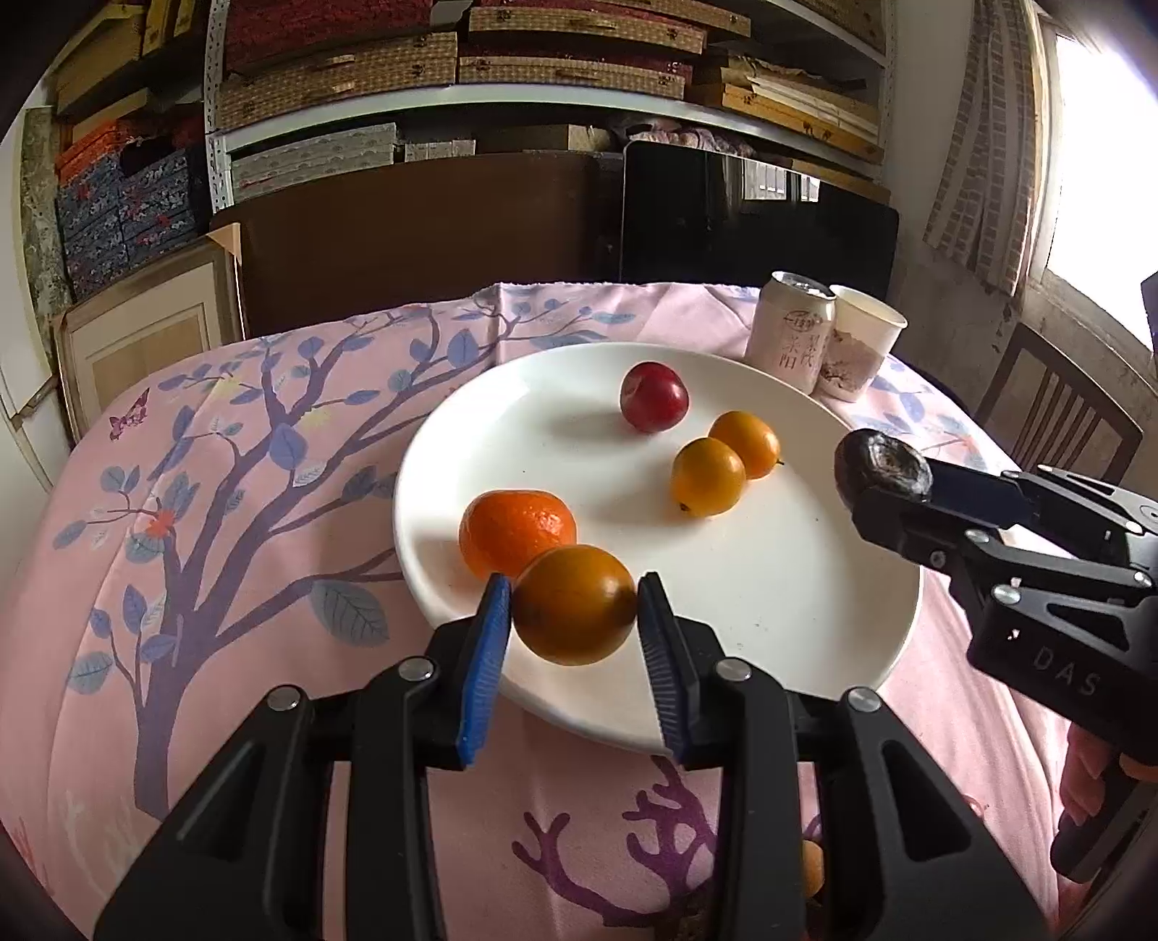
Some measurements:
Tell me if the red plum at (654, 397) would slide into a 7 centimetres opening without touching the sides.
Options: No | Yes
Yes
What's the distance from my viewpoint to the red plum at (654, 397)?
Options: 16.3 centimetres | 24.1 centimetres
24.1 centimetres
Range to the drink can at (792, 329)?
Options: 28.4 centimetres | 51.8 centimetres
28.4 centimetres
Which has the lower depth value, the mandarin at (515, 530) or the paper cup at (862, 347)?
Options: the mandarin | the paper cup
the mandarin
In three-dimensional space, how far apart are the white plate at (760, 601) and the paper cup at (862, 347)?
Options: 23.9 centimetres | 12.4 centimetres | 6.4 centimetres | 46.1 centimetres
23.9 centimetres
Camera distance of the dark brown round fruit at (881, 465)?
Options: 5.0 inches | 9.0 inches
5.0 inches
